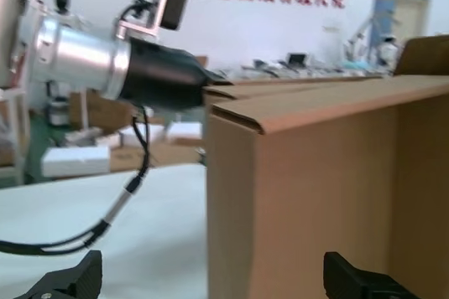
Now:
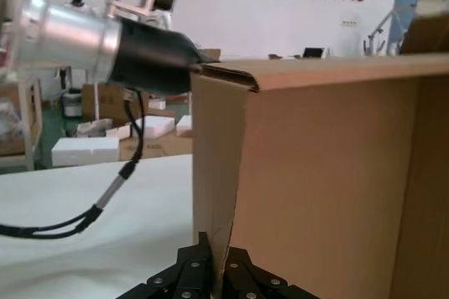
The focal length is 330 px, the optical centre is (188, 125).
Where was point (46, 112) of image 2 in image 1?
[32, 121]
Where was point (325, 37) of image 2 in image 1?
[307, 42]
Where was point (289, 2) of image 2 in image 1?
[271, 8]
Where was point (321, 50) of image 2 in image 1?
[304, 55]
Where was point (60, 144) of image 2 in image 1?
[51, 155]
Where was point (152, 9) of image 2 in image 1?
[159, 29]
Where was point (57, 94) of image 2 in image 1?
[43, 102]
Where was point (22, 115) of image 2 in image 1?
[11, 126]
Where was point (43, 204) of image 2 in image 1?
[45, 219]
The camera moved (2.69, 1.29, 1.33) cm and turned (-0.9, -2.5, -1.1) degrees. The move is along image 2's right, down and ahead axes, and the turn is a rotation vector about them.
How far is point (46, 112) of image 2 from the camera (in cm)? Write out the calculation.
Match in image 1: (32, 121)
Lens distortion: small
Corrected for the turn = (32, 121) rotated by (0.9, 2.5, 1.1) degrees = (49, 113)
Parallax in x = 49 - 46 = 3 px, too small to triangulate
Depth by eye ≈ 403.2 cm
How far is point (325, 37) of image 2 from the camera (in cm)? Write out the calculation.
Match in image 1: (307, 42)
Lens distortion: small
Corrected for the turn = (307, 42) rotated by (0.9, 2.5, 1.1) degrees = (326, 37)
Parallax in x = 326 - 325 = 1 px, too small to triangulate
Depth by eye ≈ 527.0 cm
